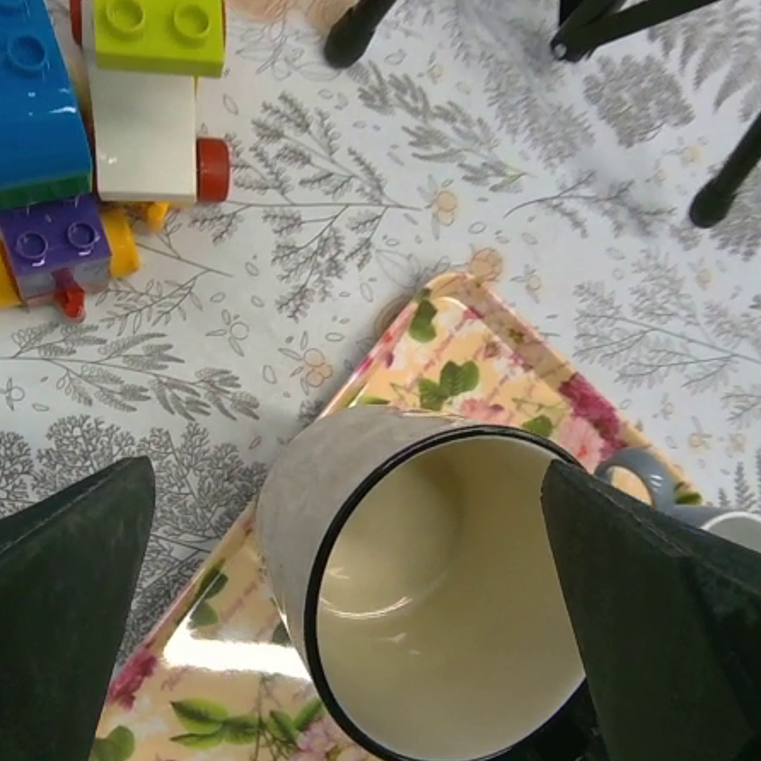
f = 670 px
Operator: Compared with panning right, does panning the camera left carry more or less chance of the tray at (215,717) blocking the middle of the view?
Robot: more
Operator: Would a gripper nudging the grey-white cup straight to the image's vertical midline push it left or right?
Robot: left
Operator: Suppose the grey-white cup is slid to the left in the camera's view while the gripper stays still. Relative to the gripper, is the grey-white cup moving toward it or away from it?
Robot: toward it
